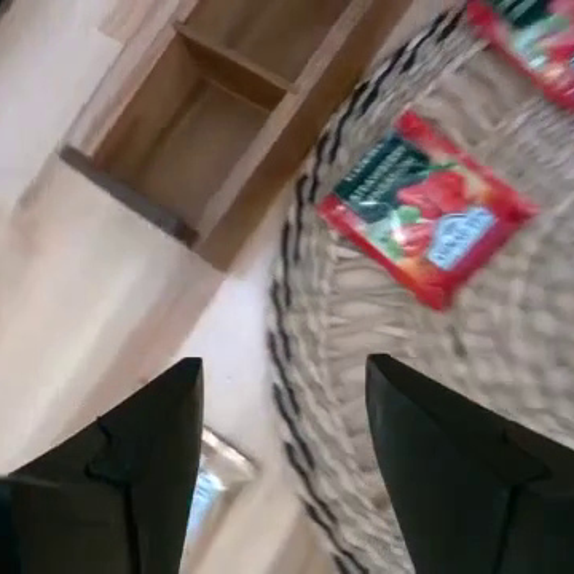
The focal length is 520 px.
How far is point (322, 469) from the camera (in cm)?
23.8
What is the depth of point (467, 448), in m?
0.07
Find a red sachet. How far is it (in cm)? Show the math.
Location: (420, 204)
Opposite edges: (363, 157), (486, 261)
Apparent size = sqrt((486 - 363)^2 + (261 - 157)^2) = 161 px
Real size ≈ 7.3 cm
Depth = focal length * real size / apparent size = 520 * 7.3 / 161 = 23.6 cm
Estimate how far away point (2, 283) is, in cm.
29.1
